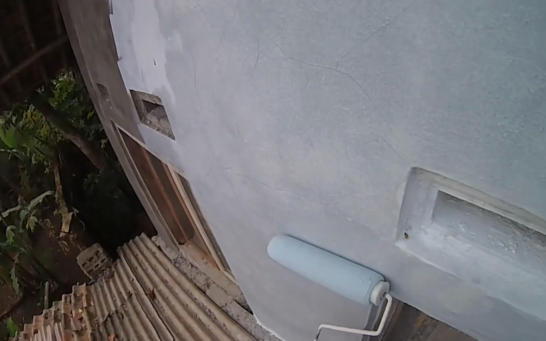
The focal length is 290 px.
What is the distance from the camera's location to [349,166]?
0.34m

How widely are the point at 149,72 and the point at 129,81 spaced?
226 mm

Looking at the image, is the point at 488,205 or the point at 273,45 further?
the point at 273,45

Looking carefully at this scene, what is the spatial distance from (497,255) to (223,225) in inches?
27.71

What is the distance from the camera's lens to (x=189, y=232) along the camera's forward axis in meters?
1.99

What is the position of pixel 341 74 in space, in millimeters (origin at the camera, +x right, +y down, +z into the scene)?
(70, -99, 276)

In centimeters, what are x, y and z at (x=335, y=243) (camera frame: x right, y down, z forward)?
(10.1, 11.7, 44.6)

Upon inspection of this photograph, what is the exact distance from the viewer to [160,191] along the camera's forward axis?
5.696 feet

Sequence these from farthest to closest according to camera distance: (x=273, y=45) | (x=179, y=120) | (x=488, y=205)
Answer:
(x=179, y=120) > (x=273, y=45) > (x=488, y=205)

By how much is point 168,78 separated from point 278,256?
43.3 centimetres

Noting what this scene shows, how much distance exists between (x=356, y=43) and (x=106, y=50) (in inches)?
37.06

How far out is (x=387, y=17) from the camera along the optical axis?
0.20 metres

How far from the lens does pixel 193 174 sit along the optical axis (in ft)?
2.45

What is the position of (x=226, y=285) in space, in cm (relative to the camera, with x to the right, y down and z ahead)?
(-29.5, 73.4, 169.9)

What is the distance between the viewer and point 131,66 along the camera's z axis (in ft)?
2.34

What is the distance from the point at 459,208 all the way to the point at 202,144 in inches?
19.91

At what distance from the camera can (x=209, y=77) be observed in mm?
451

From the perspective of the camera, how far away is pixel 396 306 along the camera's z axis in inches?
18.29

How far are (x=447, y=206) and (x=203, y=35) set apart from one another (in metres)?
0.44

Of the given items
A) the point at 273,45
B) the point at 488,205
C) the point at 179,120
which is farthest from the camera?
the point at 179,120

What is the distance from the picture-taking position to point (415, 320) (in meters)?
0.57

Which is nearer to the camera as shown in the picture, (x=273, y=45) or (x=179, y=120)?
(x=273, y=45)
